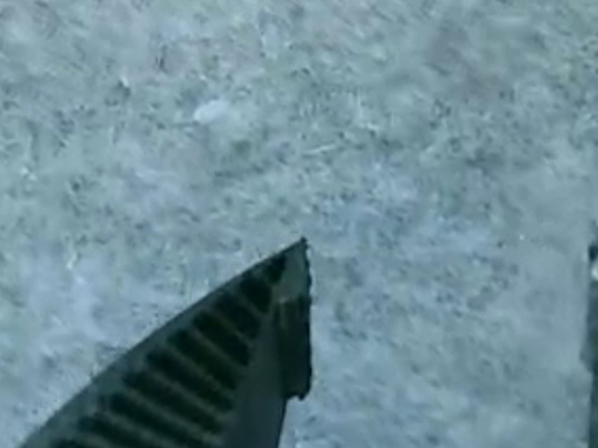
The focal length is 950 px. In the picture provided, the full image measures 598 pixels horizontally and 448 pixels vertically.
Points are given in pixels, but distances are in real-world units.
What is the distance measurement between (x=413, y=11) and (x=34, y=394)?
9.1 cm

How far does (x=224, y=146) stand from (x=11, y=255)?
0.043 metres

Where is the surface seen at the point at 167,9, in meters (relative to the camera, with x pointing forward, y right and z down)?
(0.165, -0.023, -0.037)

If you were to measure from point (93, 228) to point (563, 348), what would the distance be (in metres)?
0.080

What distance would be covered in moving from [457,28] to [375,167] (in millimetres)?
26

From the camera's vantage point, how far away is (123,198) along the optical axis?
0.165 m

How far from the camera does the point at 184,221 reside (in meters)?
0.161

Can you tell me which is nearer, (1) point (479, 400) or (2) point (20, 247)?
(1) point (479, 400)

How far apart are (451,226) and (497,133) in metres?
0.016

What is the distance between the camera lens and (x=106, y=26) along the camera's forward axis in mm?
169

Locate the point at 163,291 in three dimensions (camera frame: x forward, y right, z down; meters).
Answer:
(0.161, -0.022, 0.011)

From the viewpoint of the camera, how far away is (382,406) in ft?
0.496

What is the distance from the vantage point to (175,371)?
4.23 inches

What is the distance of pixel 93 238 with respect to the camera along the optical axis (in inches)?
6.55

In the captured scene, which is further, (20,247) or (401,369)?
(20,247)

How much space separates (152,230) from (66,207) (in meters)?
0.017

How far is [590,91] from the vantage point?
14.4 centimetres

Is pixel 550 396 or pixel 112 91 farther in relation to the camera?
pixel 112 91

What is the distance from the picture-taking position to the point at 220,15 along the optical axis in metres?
0.162

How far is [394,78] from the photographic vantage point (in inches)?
6.05

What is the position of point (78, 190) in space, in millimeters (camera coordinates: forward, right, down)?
(168, -38, -6)
